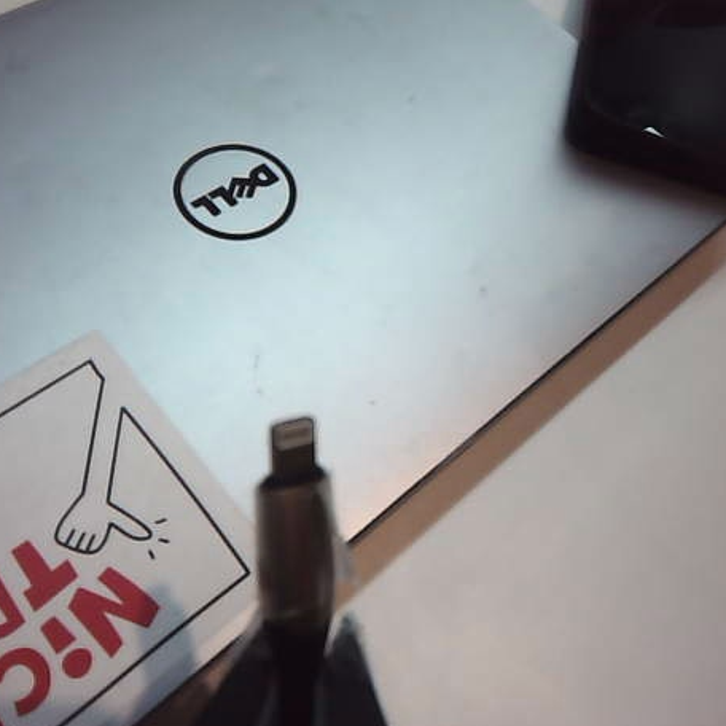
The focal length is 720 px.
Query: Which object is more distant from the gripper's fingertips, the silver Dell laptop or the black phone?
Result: black phone
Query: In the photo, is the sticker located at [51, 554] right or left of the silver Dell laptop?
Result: left
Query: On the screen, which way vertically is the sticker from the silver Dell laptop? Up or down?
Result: down
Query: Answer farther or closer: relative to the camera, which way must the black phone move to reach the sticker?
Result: closer
